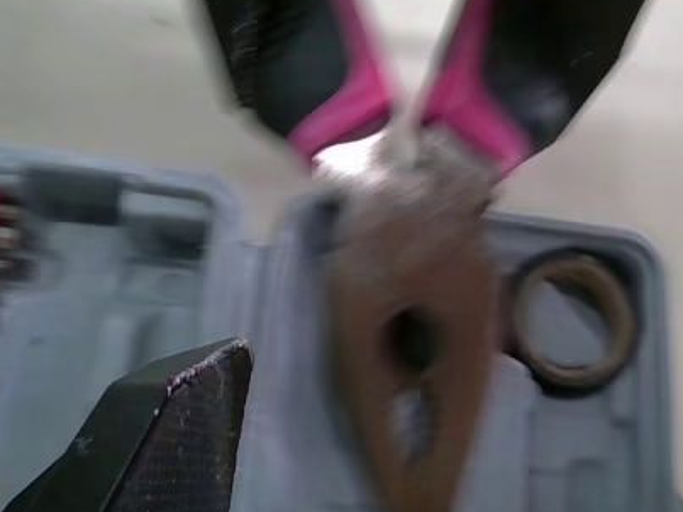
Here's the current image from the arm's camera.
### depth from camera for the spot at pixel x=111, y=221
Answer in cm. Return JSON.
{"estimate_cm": 20.3}

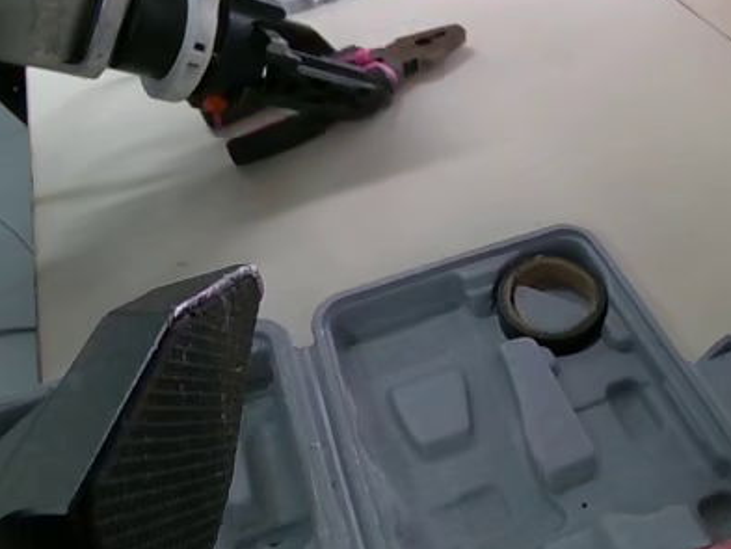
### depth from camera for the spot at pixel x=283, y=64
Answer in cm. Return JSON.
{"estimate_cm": 35.0}

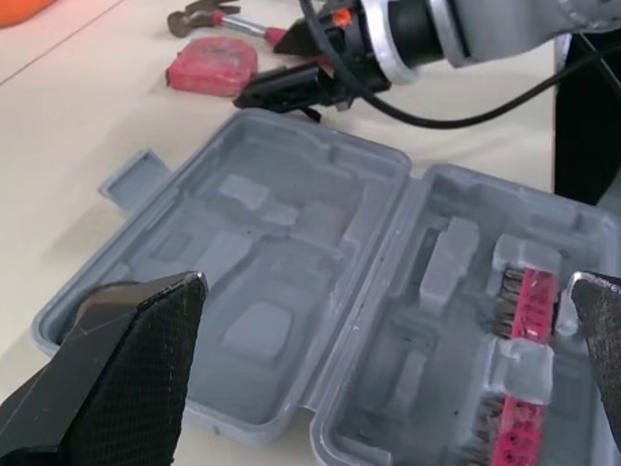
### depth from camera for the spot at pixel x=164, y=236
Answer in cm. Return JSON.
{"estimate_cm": 28.2}

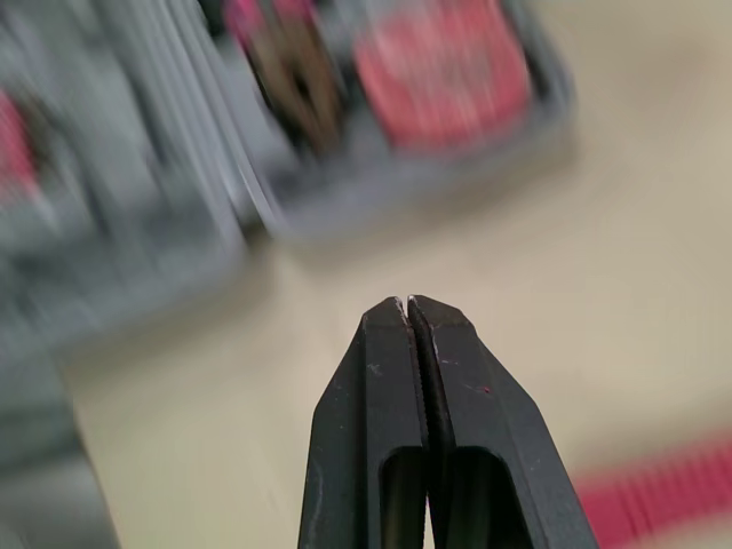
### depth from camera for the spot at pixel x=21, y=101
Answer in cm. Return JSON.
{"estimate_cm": 18.9}

